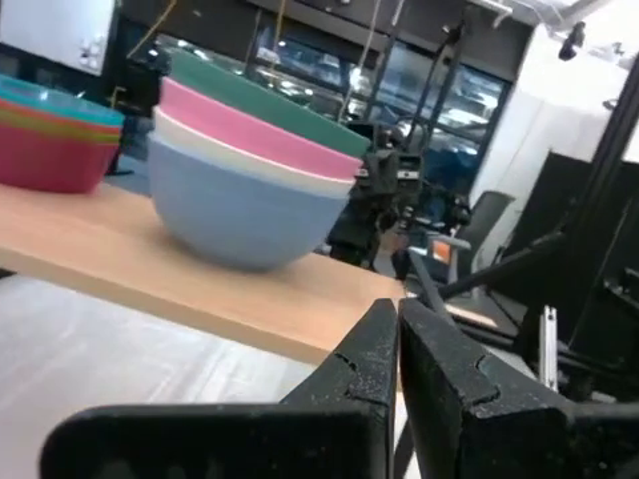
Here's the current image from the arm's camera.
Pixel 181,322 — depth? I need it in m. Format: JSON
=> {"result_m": 0.244}
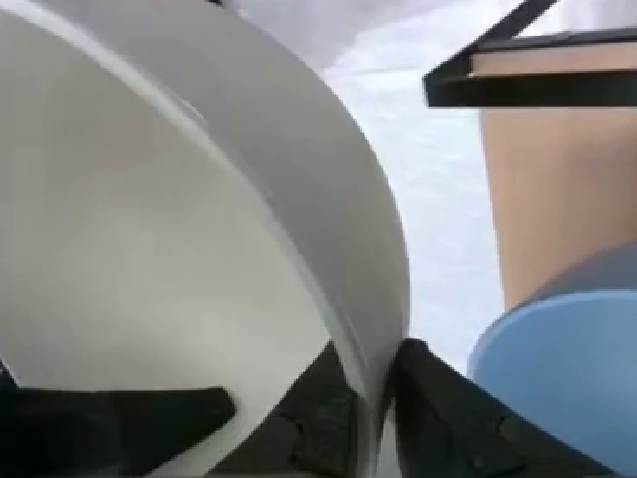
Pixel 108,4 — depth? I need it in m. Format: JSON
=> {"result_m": 0.079}
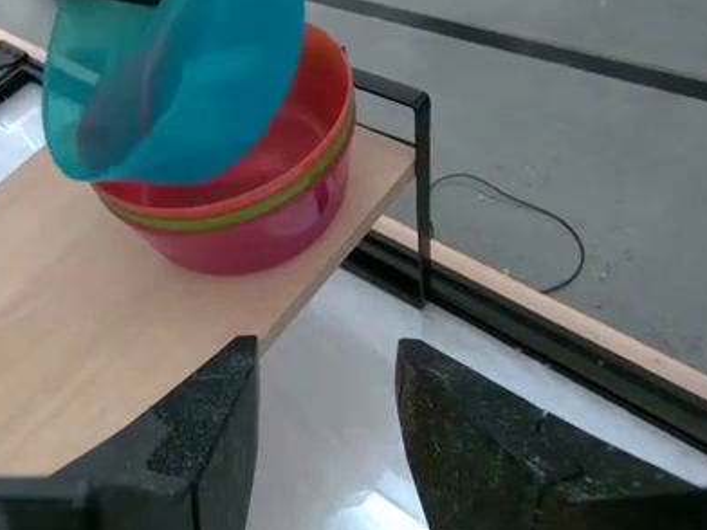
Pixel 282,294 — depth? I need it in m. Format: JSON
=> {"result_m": 0.257}
